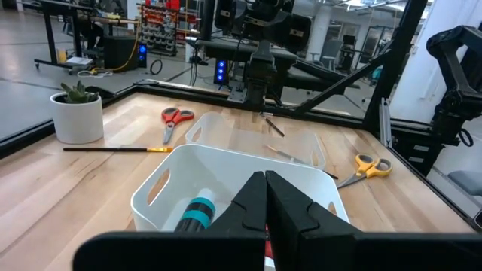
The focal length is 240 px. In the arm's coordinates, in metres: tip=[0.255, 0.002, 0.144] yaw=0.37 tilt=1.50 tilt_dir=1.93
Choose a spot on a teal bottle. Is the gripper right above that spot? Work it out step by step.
Teal bottle: at (197, 213)
Where the gripper would land: below the image
Gap right in the image: about -0.041 m
Gap up in the image: about 0.112 m
Image right, in the arm's axes = (cos(yaw), sin(yaw)) = (cos(0.37), sin(0.37)) = (0.932, 0.362)
Image up, in the arm's axes = (-sin(yaw), cos(yaw)) = (-0.362, 0.932)
Move = gap right * image right + gap up * image up = -0.041 * (0.932, 0.362) + 0.112 * (-0.362, 0.932) = (-0.079, 0.090) m
Target = tip + move = (0.255, 0.002) + (-0.079, 0.090) = (0.176, 0.092) m
Length of the move = sqrt((-0.079)^2 + 0.090^2) = 0.120 m
Lined up (within 0.02 m)? 0.120 >= 0.02, so no
